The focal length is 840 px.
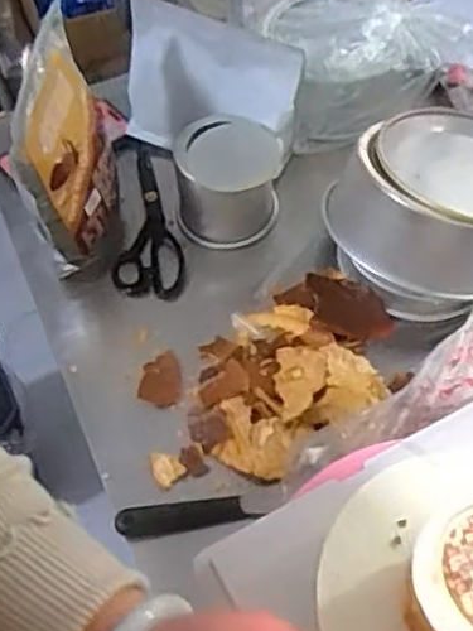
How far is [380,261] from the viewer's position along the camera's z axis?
81.4 cm

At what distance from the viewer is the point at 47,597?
1.334 ft

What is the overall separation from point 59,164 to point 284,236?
29.8 centimetres

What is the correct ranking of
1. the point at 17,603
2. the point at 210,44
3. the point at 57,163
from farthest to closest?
the point at 210,44, the point at 57,163, the point at 17,603

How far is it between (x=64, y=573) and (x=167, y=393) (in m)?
0.409

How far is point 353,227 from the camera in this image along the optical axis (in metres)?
0.823

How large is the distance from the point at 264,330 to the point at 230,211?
0.131 meters

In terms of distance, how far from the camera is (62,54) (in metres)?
0.813

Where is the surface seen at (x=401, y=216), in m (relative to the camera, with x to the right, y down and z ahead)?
(0.153, -0.093, 0.788)

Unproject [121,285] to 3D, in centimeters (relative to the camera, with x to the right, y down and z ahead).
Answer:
(-12.1, -3.2, 88.1)

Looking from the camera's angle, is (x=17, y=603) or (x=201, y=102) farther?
(x=201, y=102)

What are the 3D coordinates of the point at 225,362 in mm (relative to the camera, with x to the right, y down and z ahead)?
(-12, 46, 828)

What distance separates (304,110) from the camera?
940 millimetres

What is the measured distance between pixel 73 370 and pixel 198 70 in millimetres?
350

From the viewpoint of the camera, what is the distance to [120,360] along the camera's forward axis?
2.790ft

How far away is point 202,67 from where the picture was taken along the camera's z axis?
0.900 meters

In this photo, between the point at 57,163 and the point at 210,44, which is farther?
the point at 210,44

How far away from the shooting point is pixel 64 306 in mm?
881

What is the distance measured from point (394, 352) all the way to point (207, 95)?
0.344 m

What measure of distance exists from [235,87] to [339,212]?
0.180 meters

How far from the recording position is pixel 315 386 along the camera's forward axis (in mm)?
788

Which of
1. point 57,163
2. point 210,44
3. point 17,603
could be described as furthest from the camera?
point 210,44
